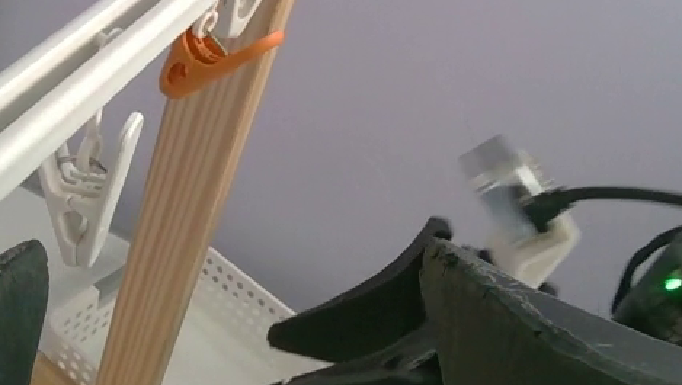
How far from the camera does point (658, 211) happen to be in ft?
2.27

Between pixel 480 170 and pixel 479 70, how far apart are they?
1.230 feet

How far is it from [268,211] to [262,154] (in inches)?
3.05

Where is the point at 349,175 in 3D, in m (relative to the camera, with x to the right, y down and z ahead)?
(0.007, -0.020, 0.731)

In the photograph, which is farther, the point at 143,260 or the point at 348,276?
the point at 348,276

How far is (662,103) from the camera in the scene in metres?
0.64

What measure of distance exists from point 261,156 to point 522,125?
0.941ft

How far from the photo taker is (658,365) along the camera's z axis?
81mm

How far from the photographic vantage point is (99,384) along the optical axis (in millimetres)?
459

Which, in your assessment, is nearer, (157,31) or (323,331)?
(157,31)

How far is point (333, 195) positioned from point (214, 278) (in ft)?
0.56

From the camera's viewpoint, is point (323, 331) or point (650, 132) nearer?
point (323, 331)

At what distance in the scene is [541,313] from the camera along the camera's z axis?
0.10 meters

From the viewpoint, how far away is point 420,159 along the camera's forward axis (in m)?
0.71

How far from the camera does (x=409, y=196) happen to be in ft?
2.40

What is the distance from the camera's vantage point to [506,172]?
29.1cm

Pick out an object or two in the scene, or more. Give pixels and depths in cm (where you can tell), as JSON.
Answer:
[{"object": "white clip", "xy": [87, 189]}, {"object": "orange clip", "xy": [202, 61], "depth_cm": 22.1}]

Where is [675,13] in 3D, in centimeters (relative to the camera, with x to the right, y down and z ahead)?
(29.3, -16.0, 60.4)
